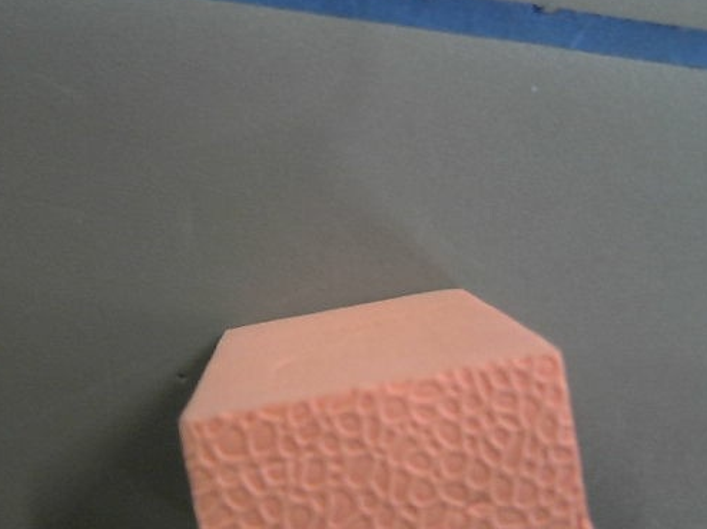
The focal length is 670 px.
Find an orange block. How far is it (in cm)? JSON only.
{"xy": [412, 411], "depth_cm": 10.3}
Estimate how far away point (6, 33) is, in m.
0.158
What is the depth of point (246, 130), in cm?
16.2
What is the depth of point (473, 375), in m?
0.104
